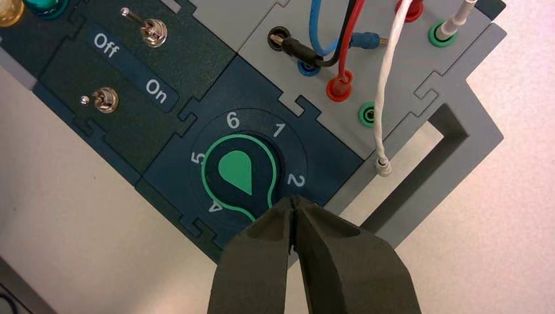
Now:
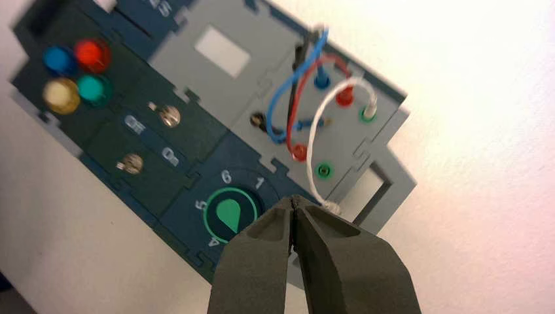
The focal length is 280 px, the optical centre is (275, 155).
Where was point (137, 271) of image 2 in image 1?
[126, 232]
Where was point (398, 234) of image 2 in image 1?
[443, 202]
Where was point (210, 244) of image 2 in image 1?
[210, 210]
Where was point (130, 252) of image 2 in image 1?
[117, 211]
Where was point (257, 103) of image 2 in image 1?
[279, 14]
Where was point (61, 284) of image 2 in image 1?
[41, 244]
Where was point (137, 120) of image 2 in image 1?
[108, 38]
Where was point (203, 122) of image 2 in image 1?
[200, 41]
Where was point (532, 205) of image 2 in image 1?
out of view
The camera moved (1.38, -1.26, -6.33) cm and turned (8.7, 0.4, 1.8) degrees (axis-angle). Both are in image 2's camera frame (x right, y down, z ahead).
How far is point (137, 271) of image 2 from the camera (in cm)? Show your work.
Same point in image 1: (126, 232)
Lens distortion: small
Without the rotation = (126, 232) rotated by (-8.7, -0.4, -1.8) degrees = (118, 286)
Shift in x = 118 - 137 = -19 px
Pixels from centre = 118 - 275 = -157 px
Depth = (focal length * move right - pixels from centre * move ahead) / shift = (280 * 1.38 - (-157) * (-6.33)) / (-19) = (386.4 - 993.81) / (-19) = -607.41 / (-19) = 32.0 cm
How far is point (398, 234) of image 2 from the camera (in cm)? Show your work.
Same point in image 1: (443, 202)
Lens distortion: small
Without the rotation = (443, 202) rotated by (-8.7, -0.4, -1.8) degrees = (449, 241)
Shift in x = 449 - 398 = 51 px
Pixels from centre = 449 - 275 = 174 px
Depth = (focal length * move right - pixels from centre * move ahead) / shift = (280 * 1.38 - 174 * (-6.33)) / 51 = (386.4 - (-1101.42)) / 51 = 1487.82 / 51 = 29.2 cm
